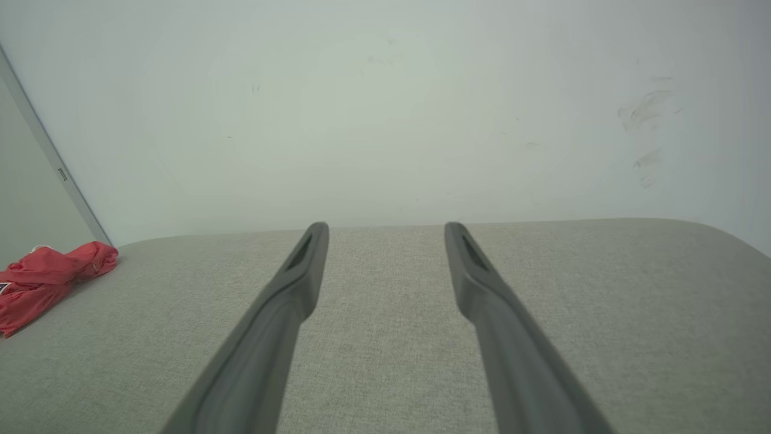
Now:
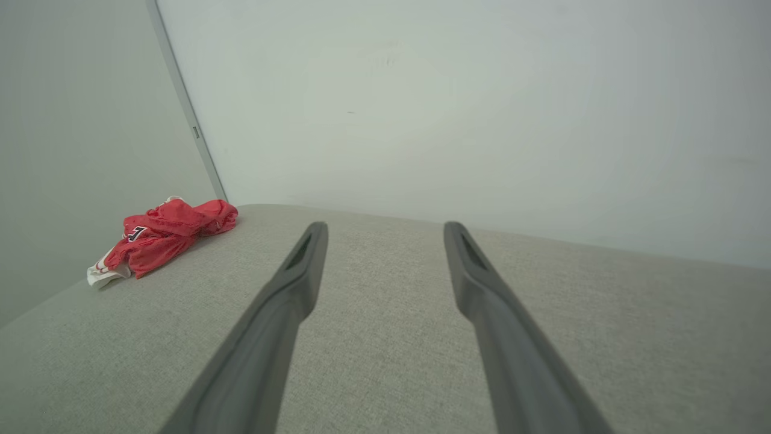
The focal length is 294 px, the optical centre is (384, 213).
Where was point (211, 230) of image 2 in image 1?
[88, 274]
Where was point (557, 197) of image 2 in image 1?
[422, 191]
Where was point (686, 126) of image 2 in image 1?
[498, 124]
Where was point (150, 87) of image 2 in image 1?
[0, 131]
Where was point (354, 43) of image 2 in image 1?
[223, 72]
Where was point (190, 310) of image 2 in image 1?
[68, 353]
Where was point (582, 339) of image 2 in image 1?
[413, 294]
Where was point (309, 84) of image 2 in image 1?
[184, 113]
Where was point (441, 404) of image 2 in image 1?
[301, 366]
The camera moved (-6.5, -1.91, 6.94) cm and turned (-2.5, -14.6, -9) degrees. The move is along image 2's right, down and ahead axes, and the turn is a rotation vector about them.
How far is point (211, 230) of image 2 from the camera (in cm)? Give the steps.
Same point in image 1: (88, 274)
Lens distortion: too large to triangulate
Depth by eye ≈ 51.3 cm
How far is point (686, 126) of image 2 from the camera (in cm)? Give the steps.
Same point in image 1: (498, 124)
Lens distortion: too large to triangulate
Depth by eye ≈ 40.8 cm
